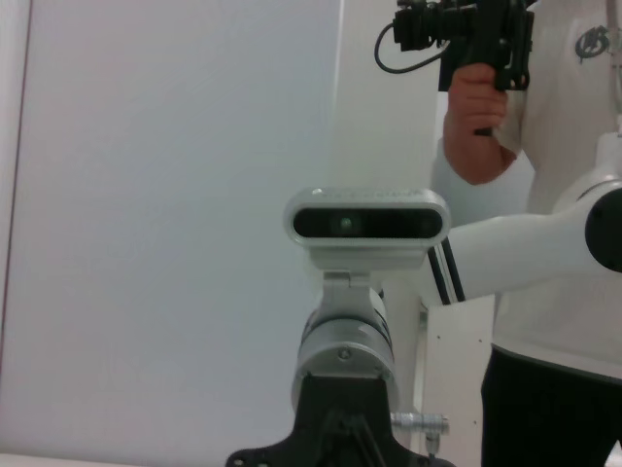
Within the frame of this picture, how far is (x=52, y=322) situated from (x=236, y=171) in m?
0.295

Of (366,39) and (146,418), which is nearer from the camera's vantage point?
(146,418)

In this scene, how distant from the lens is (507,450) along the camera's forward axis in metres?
0.921

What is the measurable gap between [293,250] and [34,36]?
415 millimetres

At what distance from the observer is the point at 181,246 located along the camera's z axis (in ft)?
2.439

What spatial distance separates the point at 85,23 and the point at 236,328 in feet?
1.385

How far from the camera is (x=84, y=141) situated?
741 millimetres

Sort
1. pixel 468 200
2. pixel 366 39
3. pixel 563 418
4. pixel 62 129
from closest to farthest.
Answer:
1. pixel 62 129
2. pixel 563 418
3. pixel 366 39
4. pixel 468 200

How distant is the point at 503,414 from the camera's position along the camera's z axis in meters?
0.915

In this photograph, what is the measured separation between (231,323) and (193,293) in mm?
61

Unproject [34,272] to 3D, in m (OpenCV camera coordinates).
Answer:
(-0.336, 0.045, 0.741)

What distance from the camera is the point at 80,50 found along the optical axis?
73.9 cm

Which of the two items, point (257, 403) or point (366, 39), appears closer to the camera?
point (257, 403)

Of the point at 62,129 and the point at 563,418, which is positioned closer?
the point at 62,129

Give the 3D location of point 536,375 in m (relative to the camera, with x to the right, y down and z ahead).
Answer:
(0.333, 0.200, 0.859)

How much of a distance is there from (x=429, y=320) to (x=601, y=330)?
94.0 centimetres

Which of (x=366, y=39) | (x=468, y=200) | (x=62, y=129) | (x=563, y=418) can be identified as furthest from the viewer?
(x=468, y=200)

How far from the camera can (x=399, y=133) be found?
167.4 cm

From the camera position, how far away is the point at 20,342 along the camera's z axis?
740mm

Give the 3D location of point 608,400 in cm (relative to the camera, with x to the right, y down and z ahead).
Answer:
(41.2, 22.2, 81.0)

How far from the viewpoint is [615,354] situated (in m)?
0.773

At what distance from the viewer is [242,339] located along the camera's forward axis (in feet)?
2.450

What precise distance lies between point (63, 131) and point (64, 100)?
0.126ft
